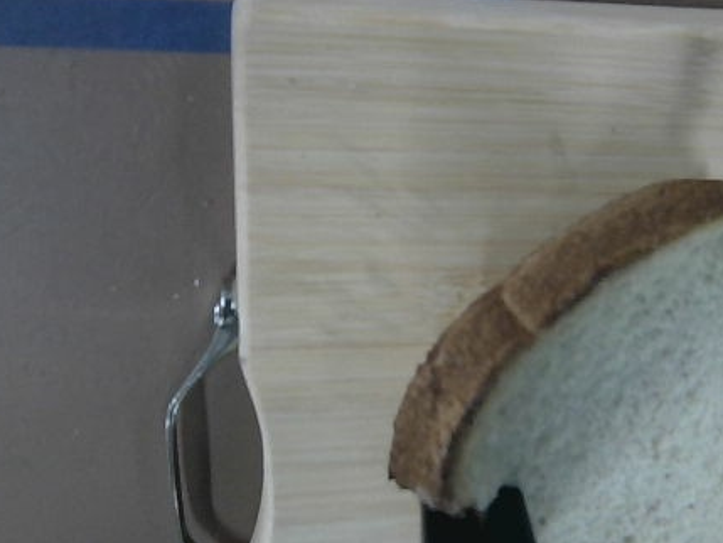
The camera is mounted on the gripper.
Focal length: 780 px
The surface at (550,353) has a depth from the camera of 14cm.
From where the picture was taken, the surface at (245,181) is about 15cm away.
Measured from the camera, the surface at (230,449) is 21cm away.
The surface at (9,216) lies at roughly 17cm from the camera.
